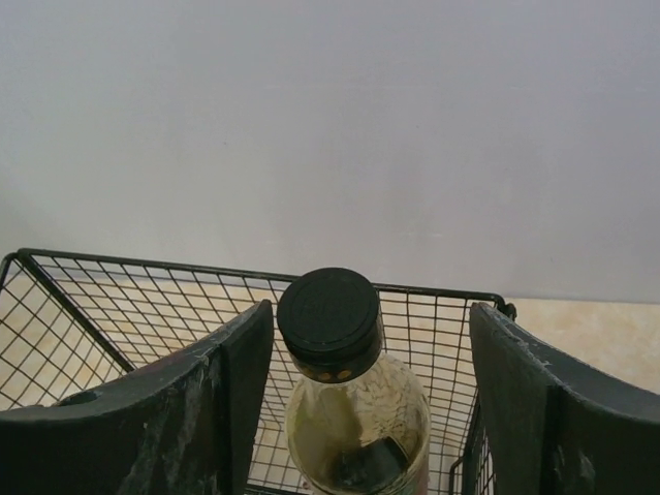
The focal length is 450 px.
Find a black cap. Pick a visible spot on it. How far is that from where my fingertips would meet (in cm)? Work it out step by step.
Where the fingertips would meet: pixel (371, 313), depth ≈ 14.9 cm
Black cap: pixel (330, 325), depth ≈ 12.9 cm
Ahead = object depth - fingertip depth = 12.9 - 14.9 = -2.0 cm
Right of the fingertips ≈ -1.2 cm
Down from the fingertips ≈ 0.1 cm
Distance = sqrt(ahead^2 + right^2 + down^2) = sqrt((-2.0)^2 + (-1.2)^2 + 0.1^2) = 2.3 cm
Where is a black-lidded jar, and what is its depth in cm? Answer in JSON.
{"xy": [356, 412], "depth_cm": 16.2}
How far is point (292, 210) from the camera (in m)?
0.42
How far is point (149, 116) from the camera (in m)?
0.36
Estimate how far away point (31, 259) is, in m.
0.24
